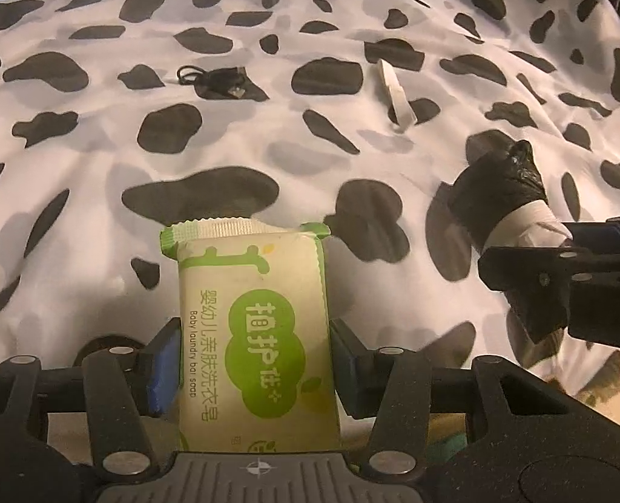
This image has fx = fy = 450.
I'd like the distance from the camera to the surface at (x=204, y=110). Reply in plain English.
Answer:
The camera is 14 inches from the surface at (x=204, y=110).
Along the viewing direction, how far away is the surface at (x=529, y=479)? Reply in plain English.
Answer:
Looks like 2 inches.
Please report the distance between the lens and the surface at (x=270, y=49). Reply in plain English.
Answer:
Approximately 17 inches.
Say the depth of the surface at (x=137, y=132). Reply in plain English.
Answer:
Looks like 13 inches.
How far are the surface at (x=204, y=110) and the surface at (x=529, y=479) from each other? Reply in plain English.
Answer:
The distance is about 14 inches.
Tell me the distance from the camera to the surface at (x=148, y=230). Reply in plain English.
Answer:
Approximately 11 inches.
